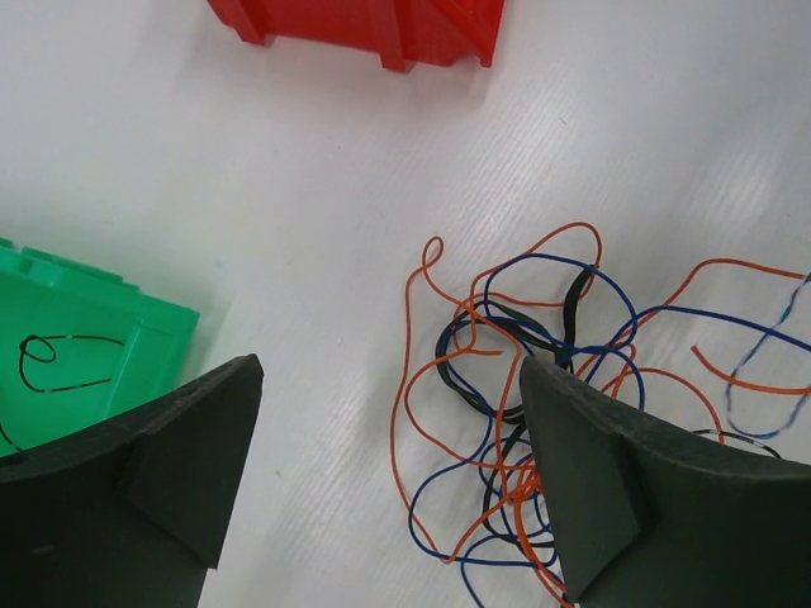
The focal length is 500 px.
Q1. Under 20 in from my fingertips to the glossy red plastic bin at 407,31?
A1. Yes

